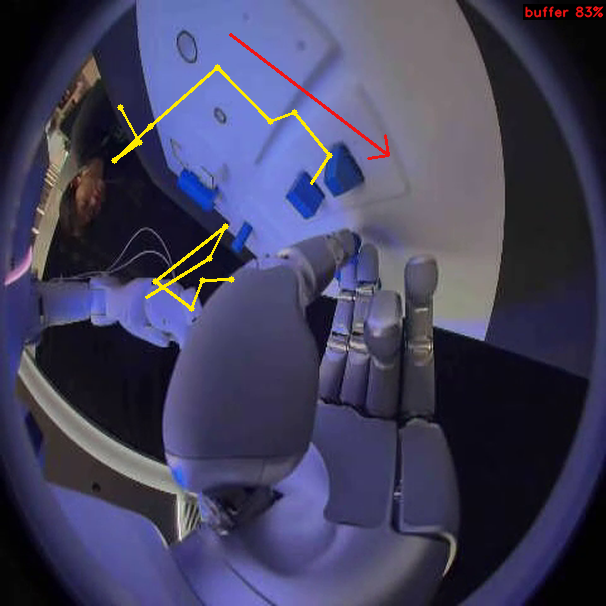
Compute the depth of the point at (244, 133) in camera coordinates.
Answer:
3.8 in
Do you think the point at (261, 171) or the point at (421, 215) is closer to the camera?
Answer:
the point at (421, 215)
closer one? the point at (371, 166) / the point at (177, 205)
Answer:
the point at (371, 166)
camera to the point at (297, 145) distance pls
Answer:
3.6 in
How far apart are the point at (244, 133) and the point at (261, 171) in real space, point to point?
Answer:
1.3 in
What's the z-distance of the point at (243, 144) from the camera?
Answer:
4.3 in
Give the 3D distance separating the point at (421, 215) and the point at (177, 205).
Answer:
28.1 in
